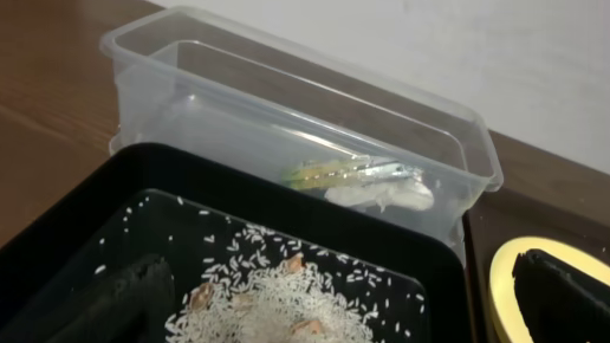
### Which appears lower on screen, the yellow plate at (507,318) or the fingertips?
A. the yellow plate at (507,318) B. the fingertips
A. the yellow plate at (507,318)

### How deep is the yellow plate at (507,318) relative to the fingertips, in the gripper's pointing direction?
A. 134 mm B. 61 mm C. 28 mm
A. 134 mm

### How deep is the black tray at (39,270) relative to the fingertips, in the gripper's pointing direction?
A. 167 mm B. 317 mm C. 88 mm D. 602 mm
C. 88 mm

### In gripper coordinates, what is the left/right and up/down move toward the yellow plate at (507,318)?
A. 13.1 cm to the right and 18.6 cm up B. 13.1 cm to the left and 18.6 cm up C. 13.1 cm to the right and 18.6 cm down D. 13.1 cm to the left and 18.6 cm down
C. 13.1 cm to the right and 18.6 cm down

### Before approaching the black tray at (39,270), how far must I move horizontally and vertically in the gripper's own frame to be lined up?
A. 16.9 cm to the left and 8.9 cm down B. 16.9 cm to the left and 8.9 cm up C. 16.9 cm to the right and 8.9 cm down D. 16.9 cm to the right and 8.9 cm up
A. 16.9 cm to the left and 8.9 cm down

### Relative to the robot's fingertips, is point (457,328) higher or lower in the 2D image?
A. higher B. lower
B. lower

